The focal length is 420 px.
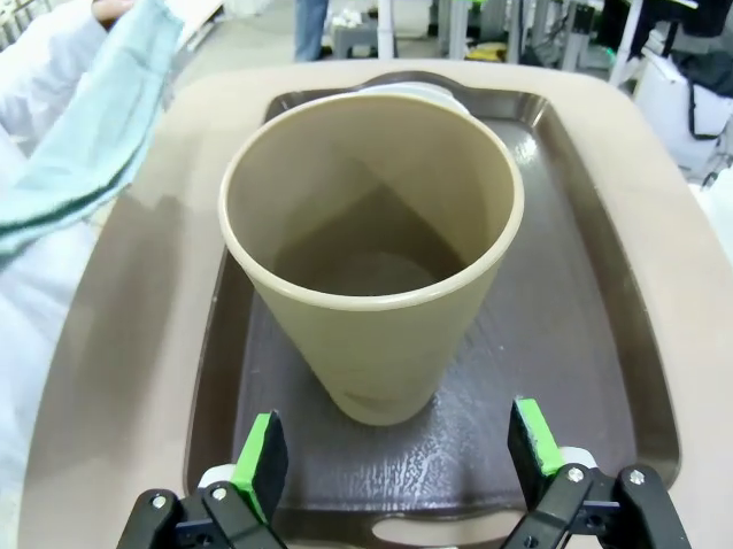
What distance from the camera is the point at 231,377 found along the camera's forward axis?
24.7cm

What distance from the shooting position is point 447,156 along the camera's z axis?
129 mm

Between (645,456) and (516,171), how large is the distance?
218 millimetres

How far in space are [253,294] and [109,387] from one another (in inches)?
5.06

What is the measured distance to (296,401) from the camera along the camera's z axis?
243 millimetres

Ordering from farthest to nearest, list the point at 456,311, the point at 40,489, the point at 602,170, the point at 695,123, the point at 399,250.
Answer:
the point at 695,123 > the point at 602,170 > the point at 40,489 > the point at 399,250 > the point at 456,311

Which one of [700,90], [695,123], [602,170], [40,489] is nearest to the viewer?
[40,489]

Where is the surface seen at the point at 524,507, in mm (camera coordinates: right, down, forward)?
(88, 130, 197)

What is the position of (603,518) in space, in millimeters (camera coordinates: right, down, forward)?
(60, 61, 80)

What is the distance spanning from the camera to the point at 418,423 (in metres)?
0.231

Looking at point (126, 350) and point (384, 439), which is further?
point (126, 350)

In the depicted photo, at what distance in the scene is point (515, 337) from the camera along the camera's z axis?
0.856 feet

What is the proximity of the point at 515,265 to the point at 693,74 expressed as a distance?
1.910 meters

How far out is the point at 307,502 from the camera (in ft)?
0.680

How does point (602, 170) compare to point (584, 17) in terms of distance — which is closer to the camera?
point (602, 170)

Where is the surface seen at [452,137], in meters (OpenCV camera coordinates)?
(0.026, -0.043, 0.123)

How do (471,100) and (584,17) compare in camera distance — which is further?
(584,17)

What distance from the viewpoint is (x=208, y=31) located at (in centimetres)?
283.1

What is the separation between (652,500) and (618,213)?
0.326 m

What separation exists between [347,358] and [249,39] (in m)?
3.151

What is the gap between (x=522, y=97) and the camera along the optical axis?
0.394 meters

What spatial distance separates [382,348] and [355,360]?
0.041 feet

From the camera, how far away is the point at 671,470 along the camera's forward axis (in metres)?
0.179
